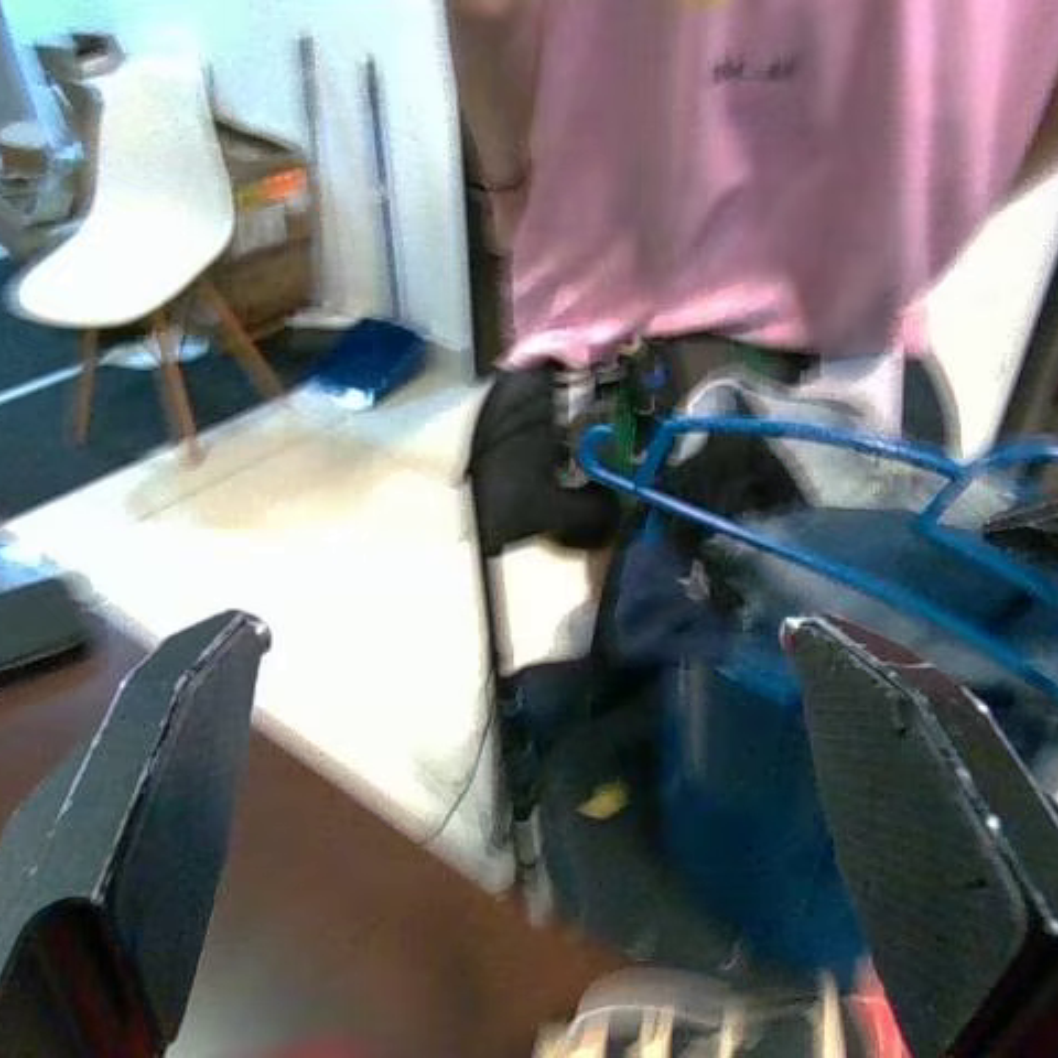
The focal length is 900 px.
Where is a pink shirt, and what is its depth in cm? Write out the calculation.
Position in the image: (761, 170)
Edge pixels: (532, 181), (1010, 181)
Span in pixels = 1010 - 532 = 478 px
Physical span ≈ 34.4 cm
Depth = focal length · physical span / span in pixels = 900 · 34.4 / 478 = 64.8 cm
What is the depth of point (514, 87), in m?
0.640
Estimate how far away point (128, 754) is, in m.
0.078
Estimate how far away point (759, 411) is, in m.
0.685
